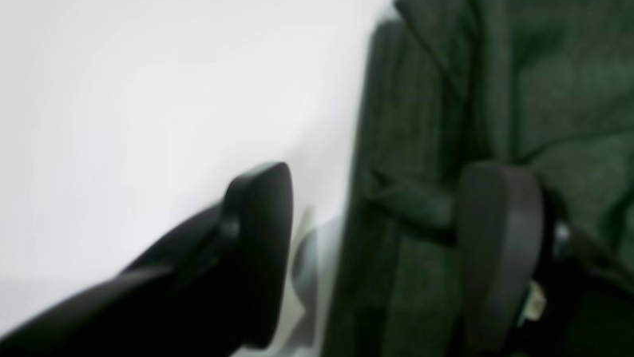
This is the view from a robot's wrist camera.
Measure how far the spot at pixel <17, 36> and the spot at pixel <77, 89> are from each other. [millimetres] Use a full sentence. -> A string stretched from the spot at pixel <17, 36> to the spot at pixel <77, 89> would measure 23 mm.
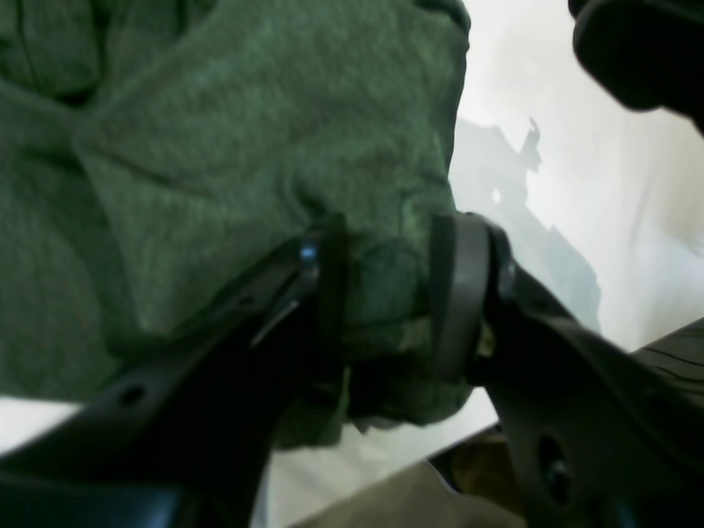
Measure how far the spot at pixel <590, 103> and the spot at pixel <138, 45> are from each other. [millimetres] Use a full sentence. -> A string stretched from the spot at pixel <590, 103> to the spot at pixel <138, 45> would measure 338 mm.
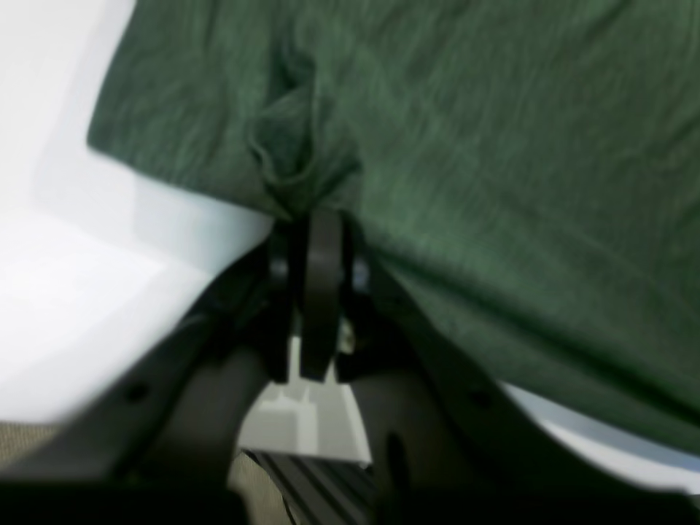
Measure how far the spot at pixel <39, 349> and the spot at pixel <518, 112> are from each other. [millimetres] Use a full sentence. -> A string stretched from the spot at pixel <39, 349> to the spot at pixel <518, 112> would measure 194 mm.
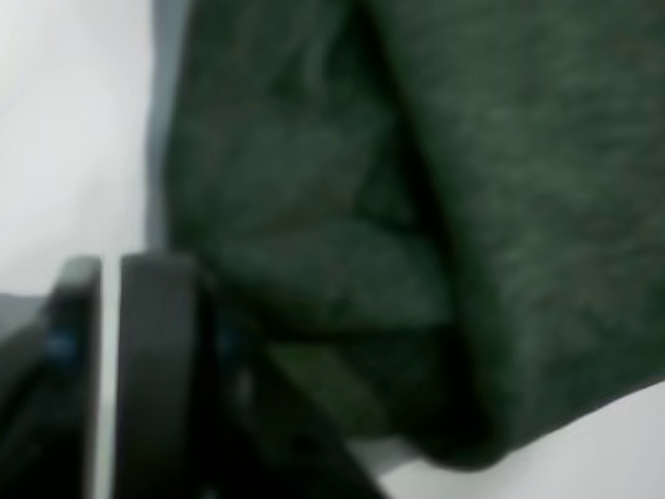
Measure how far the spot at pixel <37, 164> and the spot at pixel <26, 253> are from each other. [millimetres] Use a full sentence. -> A string stretched from the spot at pixel <37, 164> to the spot at pixel <26, 253> would measure 14 mm.
